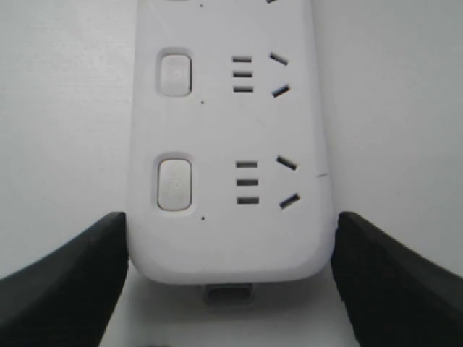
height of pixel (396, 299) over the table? 6.2 centimeters
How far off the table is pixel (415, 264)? 6.6 centimeters
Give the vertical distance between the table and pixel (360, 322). 4.0 centimeters
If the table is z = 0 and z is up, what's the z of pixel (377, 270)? 5.5 centimeters
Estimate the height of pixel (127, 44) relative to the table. 0.0 centimeters
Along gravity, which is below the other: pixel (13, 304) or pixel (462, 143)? pixel (462, 143)
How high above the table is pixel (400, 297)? 6.4 centimeters
